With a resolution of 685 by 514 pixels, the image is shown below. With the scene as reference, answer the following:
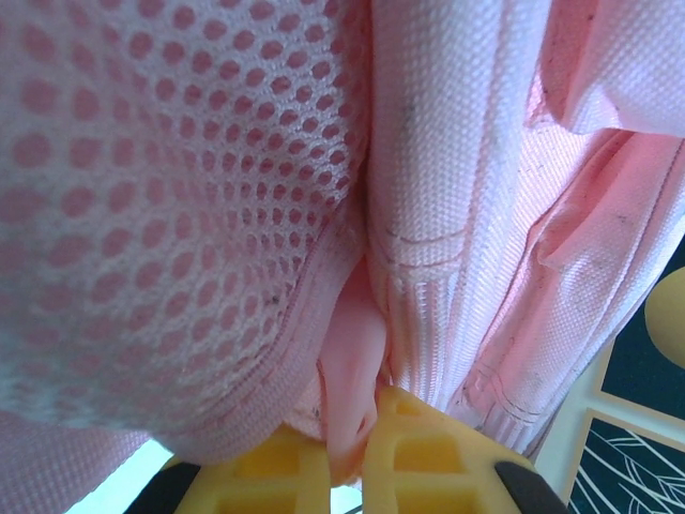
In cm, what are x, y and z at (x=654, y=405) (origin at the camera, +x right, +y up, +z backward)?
(46.5, -21.6, -62.1)

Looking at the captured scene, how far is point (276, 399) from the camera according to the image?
0.06 meters

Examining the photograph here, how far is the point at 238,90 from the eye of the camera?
0.180 ft

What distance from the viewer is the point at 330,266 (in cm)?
7.0

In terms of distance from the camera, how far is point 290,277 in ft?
0.22

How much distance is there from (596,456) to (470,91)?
75.9cm

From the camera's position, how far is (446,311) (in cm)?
7.8

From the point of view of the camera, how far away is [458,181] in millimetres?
63

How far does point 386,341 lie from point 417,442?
0.02m

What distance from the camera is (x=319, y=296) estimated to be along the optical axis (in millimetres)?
68

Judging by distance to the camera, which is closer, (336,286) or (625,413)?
(336,286)

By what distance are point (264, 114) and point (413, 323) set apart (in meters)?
0.04

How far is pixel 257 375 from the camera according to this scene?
61mm

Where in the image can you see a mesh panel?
[161,193]

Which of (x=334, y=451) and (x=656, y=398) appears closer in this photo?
(x=334, y=451)

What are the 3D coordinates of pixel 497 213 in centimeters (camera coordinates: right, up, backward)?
(2.6, 0.8, -7.1)
